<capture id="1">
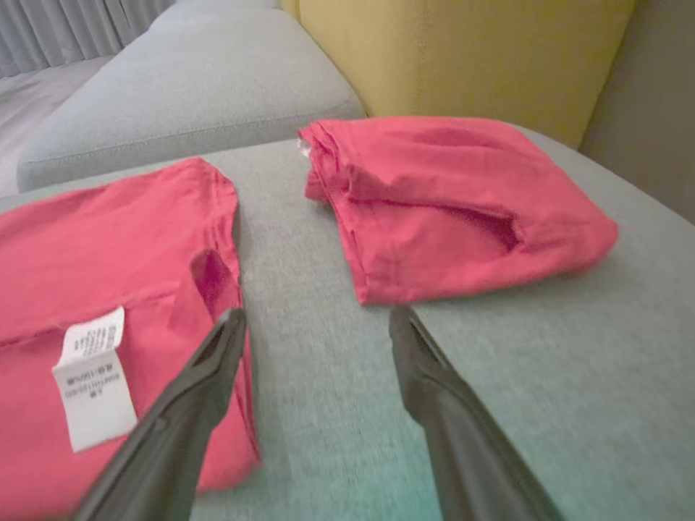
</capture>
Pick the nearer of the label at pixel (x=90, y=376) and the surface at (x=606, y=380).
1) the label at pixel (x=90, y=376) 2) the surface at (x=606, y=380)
1
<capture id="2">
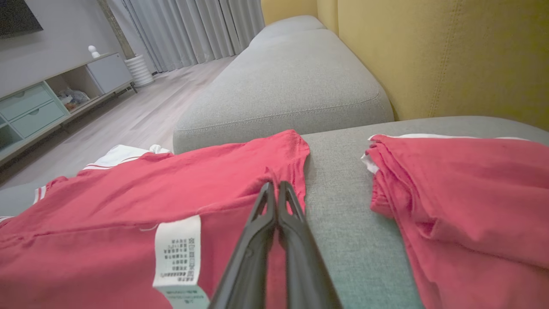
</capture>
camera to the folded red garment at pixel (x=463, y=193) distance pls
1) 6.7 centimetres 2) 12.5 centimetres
2
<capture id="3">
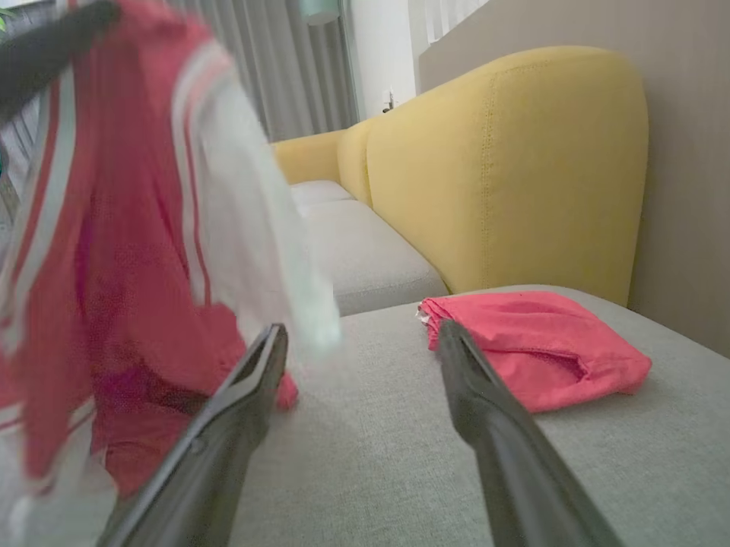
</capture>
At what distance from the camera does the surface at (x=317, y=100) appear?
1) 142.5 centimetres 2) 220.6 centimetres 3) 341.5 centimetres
3
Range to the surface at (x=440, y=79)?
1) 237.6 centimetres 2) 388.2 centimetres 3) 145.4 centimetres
3
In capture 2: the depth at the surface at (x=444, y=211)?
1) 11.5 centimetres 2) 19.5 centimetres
1
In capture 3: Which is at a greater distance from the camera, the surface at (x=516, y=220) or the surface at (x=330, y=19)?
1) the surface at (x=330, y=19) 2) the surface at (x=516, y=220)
1
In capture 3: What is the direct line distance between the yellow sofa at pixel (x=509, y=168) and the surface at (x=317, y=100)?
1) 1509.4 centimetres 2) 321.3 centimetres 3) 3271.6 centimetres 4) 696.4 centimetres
2
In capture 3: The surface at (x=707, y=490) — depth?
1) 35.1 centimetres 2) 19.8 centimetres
2
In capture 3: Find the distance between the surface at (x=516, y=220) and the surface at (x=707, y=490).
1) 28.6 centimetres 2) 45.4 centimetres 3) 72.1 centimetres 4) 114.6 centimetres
2
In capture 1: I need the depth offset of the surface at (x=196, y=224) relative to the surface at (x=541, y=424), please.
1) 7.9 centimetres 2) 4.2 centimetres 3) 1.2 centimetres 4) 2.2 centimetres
1
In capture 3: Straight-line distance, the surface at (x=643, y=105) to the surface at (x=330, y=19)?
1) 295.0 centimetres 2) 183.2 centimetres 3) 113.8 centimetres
1
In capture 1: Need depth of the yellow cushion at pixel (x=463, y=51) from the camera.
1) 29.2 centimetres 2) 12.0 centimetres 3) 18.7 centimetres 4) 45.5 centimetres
4
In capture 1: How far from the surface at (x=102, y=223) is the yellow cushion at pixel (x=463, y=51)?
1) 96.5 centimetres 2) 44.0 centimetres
2
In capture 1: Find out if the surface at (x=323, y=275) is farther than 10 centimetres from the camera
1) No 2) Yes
2
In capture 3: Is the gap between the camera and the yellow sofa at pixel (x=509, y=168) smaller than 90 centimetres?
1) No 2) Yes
2
